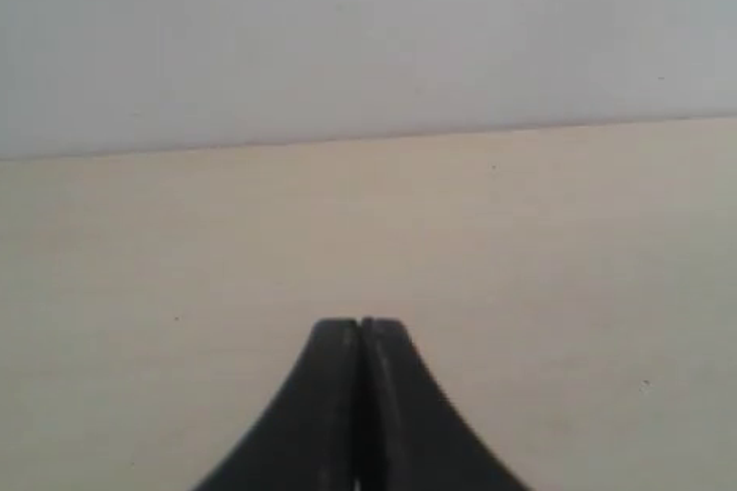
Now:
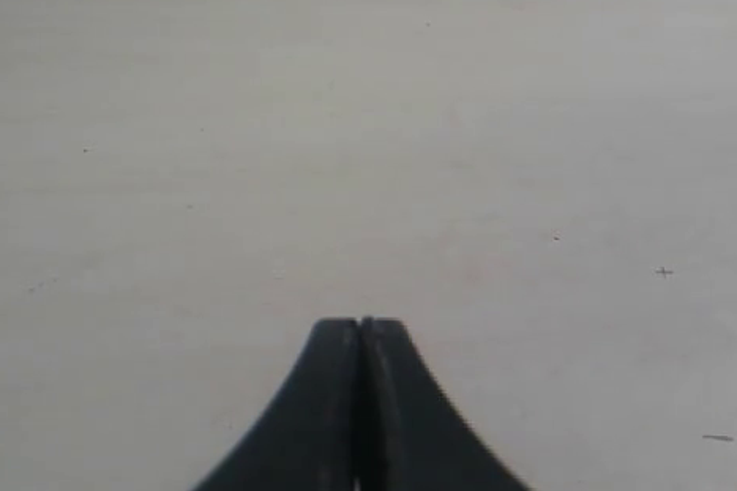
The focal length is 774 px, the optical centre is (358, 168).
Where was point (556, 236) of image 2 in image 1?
[646, 376]
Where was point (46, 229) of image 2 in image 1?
[143, 398]
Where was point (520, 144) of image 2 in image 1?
[597, 280]
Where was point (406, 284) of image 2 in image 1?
[495, 438]
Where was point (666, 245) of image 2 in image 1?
out of view
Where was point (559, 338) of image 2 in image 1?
[661, 490]
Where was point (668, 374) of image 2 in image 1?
out of view
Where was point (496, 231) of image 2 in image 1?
[582, 374]
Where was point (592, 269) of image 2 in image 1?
[688, 411]
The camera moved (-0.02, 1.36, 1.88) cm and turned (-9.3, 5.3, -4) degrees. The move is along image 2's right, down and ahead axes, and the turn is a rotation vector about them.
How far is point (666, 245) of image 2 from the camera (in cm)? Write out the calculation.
Match in image 1: out of view, so can't triangulate
Depth ≈ 44.2 cm
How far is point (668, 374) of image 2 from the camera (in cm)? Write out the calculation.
Match in image 1: out of view, so can't triangulate
Depth ≈ 36.2 cm
